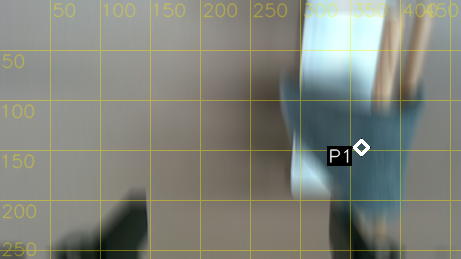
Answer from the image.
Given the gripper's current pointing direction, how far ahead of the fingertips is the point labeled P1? Close to 4.1 in.
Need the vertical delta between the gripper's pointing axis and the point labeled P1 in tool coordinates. 0.6 in up in the wrist view.
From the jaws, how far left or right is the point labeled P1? My estimate is 3.8 in to the right.
